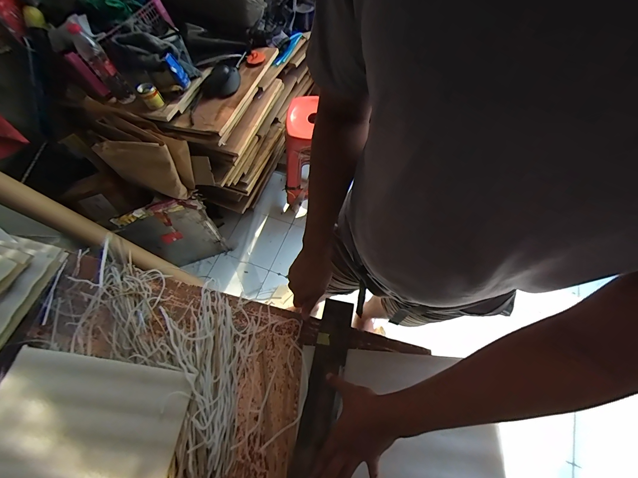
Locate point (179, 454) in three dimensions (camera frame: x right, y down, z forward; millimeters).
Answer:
(-222, 344, 454)

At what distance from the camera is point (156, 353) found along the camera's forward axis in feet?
1.74

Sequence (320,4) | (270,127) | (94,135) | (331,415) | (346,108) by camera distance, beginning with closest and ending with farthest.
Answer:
(320,4), (346,108), (331,415), (94,135), (270,127)

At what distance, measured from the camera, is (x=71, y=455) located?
461 mm

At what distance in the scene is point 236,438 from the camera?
1.572 feet

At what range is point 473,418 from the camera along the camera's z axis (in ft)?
1.13

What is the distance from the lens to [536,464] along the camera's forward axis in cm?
122.8

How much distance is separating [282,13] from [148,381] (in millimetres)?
1484

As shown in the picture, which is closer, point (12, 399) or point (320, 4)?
point (320, 4)

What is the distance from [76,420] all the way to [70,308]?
0.21 metres

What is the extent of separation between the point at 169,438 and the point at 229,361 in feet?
0.46

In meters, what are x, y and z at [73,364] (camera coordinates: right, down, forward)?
(-0.455, 0.233, 0.527)

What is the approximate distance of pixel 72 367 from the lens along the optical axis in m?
0.53

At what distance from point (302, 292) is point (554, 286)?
37.3cm

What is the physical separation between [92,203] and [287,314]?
1.09 m

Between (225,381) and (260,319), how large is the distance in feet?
0.41

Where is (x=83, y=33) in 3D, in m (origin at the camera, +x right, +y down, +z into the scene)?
(-0.709, -0.619, 0.853)

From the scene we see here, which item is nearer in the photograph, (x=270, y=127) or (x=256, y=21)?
(x=256, y=21)

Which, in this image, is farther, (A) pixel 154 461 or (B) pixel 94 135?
(B) pixel 94 135

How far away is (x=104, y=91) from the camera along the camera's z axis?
106.4cm

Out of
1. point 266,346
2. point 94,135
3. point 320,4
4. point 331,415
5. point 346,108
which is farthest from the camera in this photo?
point 94,135

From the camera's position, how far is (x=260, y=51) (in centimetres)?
113.1

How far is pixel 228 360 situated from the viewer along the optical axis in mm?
522
